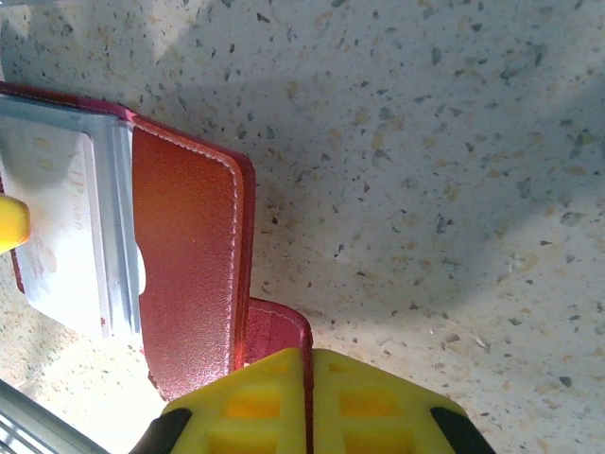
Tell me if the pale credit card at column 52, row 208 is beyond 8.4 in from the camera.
No
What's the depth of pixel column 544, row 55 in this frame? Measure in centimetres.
7 cm
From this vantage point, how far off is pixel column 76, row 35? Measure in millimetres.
128 mm
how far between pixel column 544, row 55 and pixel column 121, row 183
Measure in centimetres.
12 cm
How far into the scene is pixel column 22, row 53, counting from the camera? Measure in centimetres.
14 cm
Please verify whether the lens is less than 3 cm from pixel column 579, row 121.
No
